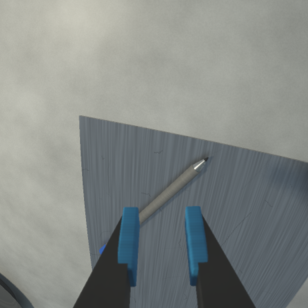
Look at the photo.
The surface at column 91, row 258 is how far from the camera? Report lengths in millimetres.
274 millimetres
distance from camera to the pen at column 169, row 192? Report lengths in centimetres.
19.6 centimetres
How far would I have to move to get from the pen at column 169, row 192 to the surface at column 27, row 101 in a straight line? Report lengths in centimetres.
12.9 centimetres
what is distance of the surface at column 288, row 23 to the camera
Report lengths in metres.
0.132 metres
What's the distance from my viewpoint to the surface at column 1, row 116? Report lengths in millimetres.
222 millimetres
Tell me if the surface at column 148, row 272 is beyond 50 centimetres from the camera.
no
